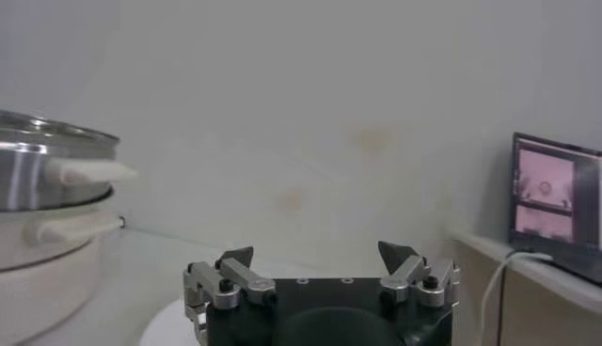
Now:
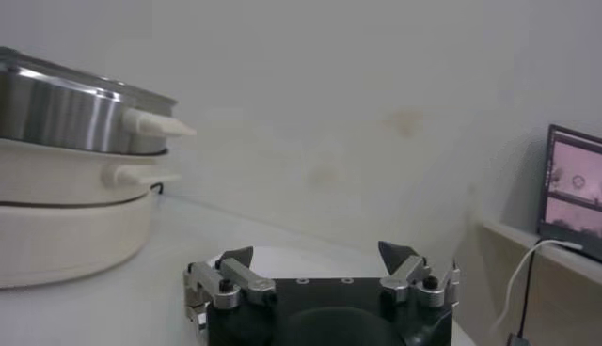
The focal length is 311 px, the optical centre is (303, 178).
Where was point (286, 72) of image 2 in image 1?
[248, 95]
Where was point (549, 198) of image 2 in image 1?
[519, 207]
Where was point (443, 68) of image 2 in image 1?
[406, 82]
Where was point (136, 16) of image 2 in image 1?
[88, 45]
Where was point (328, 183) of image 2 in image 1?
[299, 205]
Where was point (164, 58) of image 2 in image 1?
[120, 87]
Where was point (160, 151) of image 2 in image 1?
[102, 195]
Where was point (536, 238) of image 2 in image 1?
[507, 251]
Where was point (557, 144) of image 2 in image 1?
[522, 152]
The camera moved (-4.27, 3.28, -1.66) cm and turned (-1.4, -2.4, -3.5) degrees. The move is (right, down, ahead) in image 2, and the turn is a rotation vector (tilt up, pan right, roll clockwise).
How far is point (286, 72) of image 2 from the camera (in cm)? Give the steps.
In image 1: (248, 95)
Lens distortion: small
With the camera's turn undone = (248, 95) rotated by (1.4, 2.4, 3.5) degrees = (266, 85)
Shift in x = 266 − 286 = -20 px
Pixels from centre = 266 − 303 = -37 px
Depth = (focal length × move right − pixels from centre × move ahead) ÷ shift = (311 × (-4.27) − (-37) × (-1.66)) ÷ (-20) = (-1327.97 − 61.42) ÷ (-20) = -1389.39 ÷ (-20) = 69.5 cm
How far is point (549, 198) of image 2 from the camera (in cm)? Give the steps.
In image 1: (519, 207)
Lens distortion: small
With the camera's turn undone = (519, 207) rotated by (1.4, 2.4, 3.5) degrees = (536, 214)
Shift in y = 214 − 198 = 16 px
Pixels from centre = 214 − 178 = 36 px
Depth = (focal length × move down − pixels from centre × move ahead) ÷ shift = (311 × 3.28 − 36 × (-1.66)) ÷ 16 = (1020.08 − (-59.76)) ÷ 16 = 1079.84 ÷ 16 = 67.5 cm
